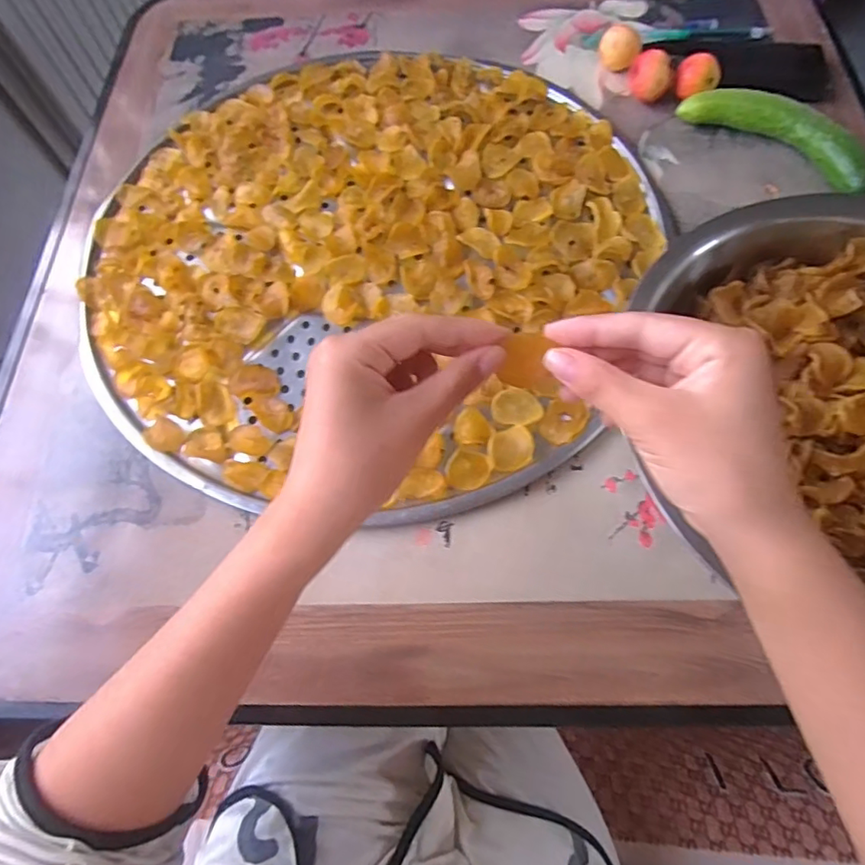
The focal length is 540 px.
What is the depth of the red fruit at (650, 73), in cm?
53.1
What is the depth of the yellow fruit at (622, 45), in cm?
55.6
